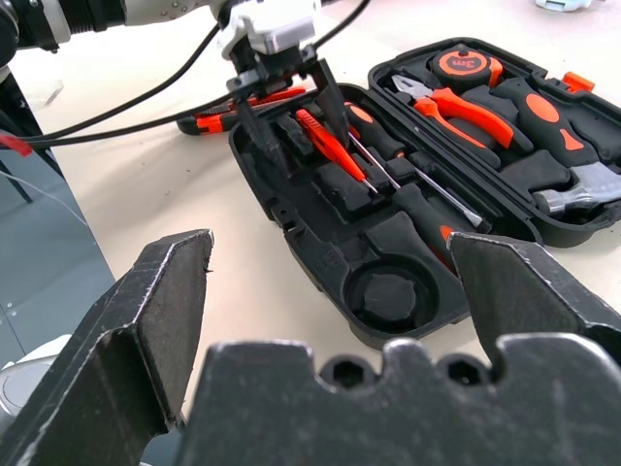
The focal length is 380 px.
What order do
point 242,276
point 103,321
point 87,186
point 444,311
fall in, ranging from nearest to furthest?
point 103,321 < point 444,311 < point 242,276 < point 87,186

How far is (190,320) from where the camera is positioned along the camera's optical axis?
84mm

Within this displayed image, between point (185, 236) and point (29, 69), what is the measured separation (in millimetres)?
576

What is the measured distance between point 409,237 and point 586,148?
161 millimetres

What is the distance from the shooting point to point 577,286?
2.58 inches

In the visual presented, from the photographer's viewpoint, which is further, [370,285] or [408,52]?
[408,52]

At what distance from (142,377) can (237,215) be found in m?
0.252

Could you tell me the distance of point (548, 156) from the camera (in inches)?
11.43

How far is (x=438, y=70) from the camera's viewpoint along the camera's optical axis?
369 millimetres

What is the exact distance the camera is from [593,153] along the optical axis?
0.288m

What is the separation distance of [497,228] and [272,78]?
7.61 inches

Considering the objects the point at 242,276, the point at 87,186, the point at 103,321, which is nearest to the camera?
the point at 103,321

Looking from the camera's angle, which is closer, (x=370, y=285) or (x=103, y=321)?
(x=103, y=321)

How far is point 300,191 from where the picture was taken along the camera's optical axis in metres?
0.308

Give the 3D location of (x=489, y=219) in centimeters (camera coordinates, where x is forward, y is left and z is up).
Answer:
(26.6, -12.5, 0.7)

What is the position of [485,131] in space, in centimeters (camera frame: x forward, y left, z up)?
(32.0, -14.7, 8.1)

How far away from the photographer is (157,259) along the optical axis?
0.072m

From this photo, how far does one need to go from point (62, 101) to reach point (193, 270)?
0.469 metres

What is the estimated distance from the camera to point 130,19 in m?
0.286

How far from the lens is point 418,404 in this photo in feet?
0.152

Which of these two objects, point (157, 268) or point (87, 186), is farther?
point (87, 186)

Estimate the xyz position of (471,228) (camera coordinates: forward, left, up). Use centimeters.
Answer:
(26.4, -11.2, 0.1)

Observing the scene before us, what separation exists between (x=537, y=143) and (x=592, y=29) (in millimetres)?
266
